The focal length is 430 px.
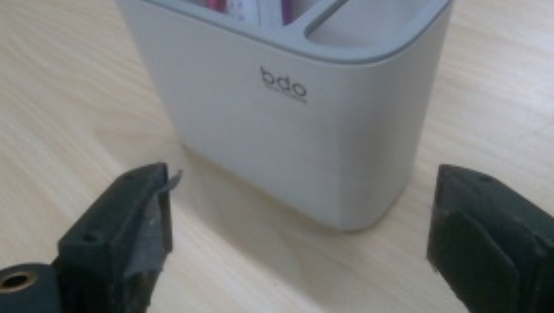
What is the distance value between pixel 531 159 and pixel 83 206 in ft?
0.86

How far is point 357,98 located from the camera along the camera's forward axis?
5.77 inches

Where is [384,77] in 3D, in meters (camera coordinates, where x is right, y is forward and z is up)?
(0.035, 0.141, 0.026)

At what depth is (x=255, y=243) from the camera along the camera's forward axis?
226 millimetres

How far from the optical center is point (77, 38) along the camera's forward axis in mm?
375

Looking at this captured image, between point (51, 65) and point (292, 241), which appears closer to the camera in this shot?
point (292, 241)

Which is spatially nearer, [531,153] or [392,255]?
[392,255]

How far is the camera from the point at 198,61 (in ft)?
0.61

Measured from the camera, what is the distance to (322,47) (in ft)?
0.46

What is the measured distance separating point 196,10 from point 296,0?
7.6cm

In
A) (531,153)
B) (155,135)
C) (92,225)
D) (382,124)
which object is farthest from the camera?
(155,135)

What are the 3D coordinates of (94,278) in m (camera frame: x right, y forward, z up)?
(-0.029, 0.067, -0.020)

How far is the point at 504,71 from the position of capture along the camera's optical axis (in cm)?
29.3

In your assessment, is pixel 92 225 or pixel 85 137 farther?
pixel 85 137

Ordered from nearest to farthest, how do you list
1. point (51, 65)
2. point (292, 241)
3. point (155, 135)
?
point (292, 241) < point (155, 135) < point (51, 65)

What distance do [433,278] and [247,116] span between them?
4.61 inches

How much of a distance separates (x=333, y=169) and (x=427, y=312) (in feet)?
0.26

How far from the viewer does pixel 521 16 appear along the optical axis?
0.33 metres

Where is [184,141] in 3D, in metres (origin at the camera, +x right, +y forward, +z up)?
(-0.059, 0.269, 0.009)

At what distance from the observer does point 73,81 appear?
334 mm

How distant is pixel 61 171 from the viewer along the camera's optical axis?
10.73 inches

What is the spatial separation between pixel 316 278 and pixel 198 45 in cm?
12.3

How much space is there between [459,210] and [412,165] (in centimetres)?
15.1
